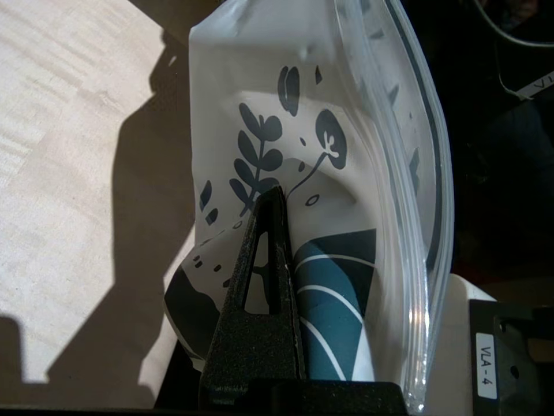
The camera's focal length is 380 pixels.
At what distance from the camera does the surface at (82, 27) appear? approx. 9.6 in
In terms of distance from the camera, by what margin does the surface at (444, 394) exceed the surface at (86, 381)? approx. 3.2 in
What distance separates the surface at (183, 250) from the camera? approx. 9.7 in
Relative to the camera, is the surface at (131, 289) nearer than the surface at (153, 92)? yes
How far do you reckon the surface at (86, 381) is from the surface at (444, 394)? approx. 9.1 in
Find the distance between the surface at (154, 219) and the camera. approx. 9.4 in
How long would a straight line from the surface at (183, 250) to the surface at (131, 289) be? approx. 1.7 in
